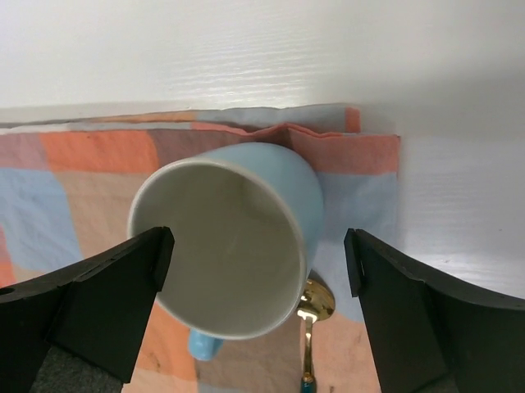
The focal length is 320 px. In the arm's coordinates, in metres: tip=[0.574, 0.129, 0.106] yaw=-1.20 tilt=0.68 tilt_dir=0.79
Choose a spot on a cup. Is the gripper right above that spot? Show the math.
Cup: pixel (241, 208)
Where the gripper would land: (298, 194)
Gap right in the image ≈ -0.036 m
Gap up in the image ≈ -0.010 m
Image right, in the arm's axes = (cos(yaw), sin(yaw)) = (cos(-1.20), sin(-1.20)) = (0.362, -0.932)
Image up, in the arm's axes = (-sin(yaw), cos(yaw)) = (0.932, 0.362)
Move = gap right · image right + gap up · image up = -0.036 · (0.362, -0.932) + (-0.010) · (0.932, 0.362) = (-0.022, 0.030) m
Target = tip + move = (0.574, 0.129) + (-0.022, 0.030) = (0.552, 0.159) m
Length of the move = √((-0.022)² + 0.030²) = 0.037 m
Lined up (within 0.02 m)? 0.037 ≥ 0.02, so no
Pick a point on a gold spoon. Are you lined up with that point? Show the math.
Gold spoon: pixel (316, 306)
Where the gripper would land: (298, 194)
Gap right in the image ≈ 0.016 m
Gap up in the image ≈ -0.079 m
Image right, in the arm's axes = (cos(yaw), sin(yaw)) = (cos(-1.20), sin(-1.20)) = (0.362, -0.932)
Image up, in the arm's axes = (-sin(yaw), cos(yaw)) = (0.932, 0.362)
Move = gap right · image right + gap up · image up = 0.016 · (0.362, -0.932) + (-0.079) · (0.932, 0.362) = (-0.068, -0.044) m
Target = tip + move = (0.574, 0.129) + (-0.068, -0.044) = (0.506, 0.085) m
Length of the move = √((-0.068)² + (-0.044)²) = 0.081 m
Lined up (within 0.02 m)? 0.081 ≥ 0.02, so no
